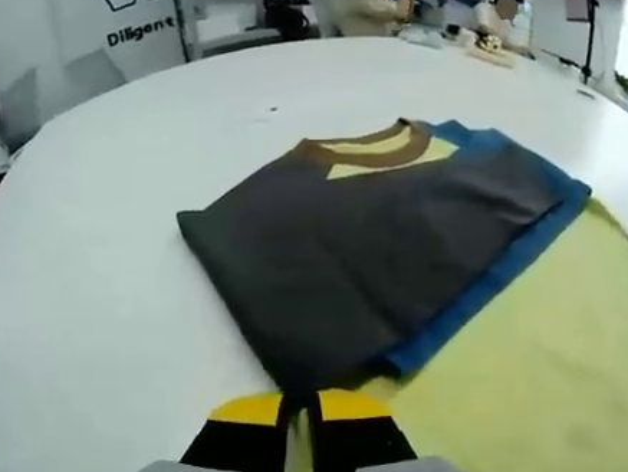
Which is farther from the spot the photo was taken from, the surface at (505, 235) or the surface at (263, 174)?
Answer: surface at (263, 174)
I'm trying to figure out if the surface at (124, 266) or the surface at (492, 418) is closer to the camera. Which?
Answer: surface at (492, 418)
Work out how far the surface at (463, 82) is from the camera's viewpoint. Measure in inches. Roughly is fine. Number only.
Answer: 19
depth from camera for the surface at (443, 179)
Measure in inches. Roughly is fine. Number only.
Answer: 9
Is the surface at (276, 262) at less than 3 inches from the camera? Yes or no?
Answer: no
